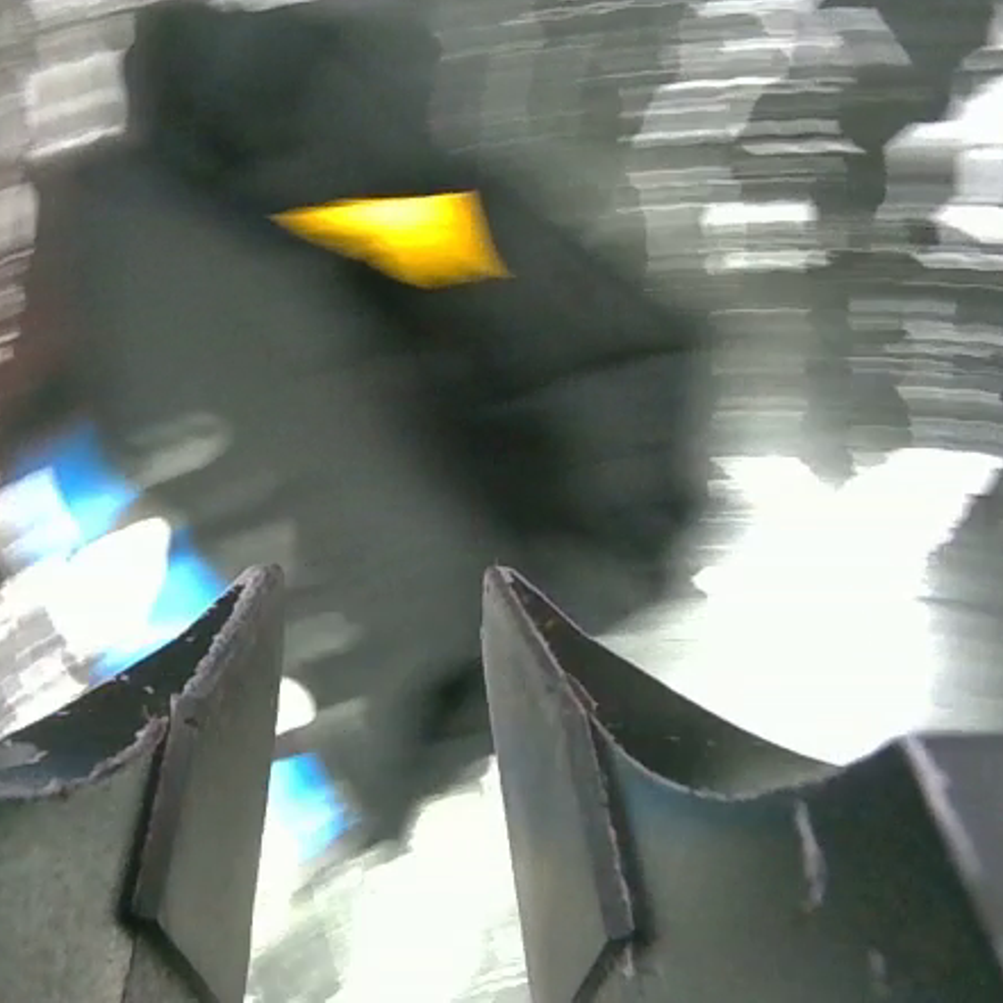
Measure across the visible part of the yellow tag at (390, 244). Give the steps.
Real size: about 2.4 cm
Edge pixels: (387, 198), (393, 279)
Size in pixels = sqrt((393 - 387)^2 + (279 - 198)^2) = 81 px
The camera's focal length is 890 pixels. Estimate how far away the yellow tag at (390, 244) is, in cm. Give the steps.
Depth = focal length * real size / size in pixels = 890 * 2.4 / 81 = 26.4 cm
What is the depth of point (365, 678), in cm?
29.6
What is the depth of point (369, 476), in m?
0.273
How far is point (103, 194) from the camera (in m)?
0.299
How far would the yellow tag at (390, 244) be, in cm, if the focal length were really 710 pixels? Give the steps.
Depth = focal length * real size / size in pixels = 710 * 2.4 / 81 = 21.0 cm
